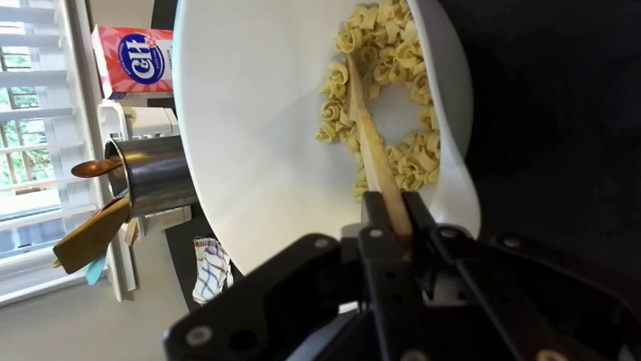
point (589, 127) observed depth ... 24 cm
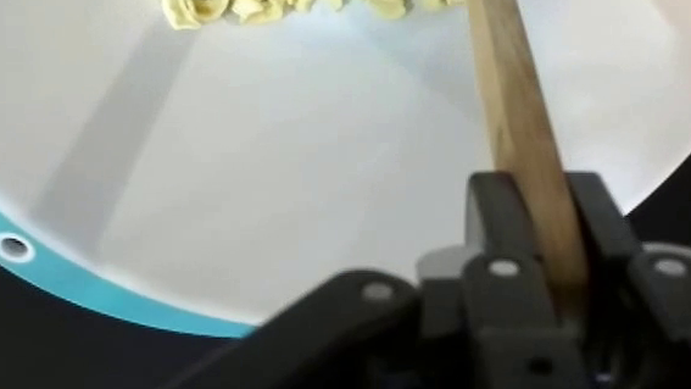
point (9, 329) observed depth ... 56 cm
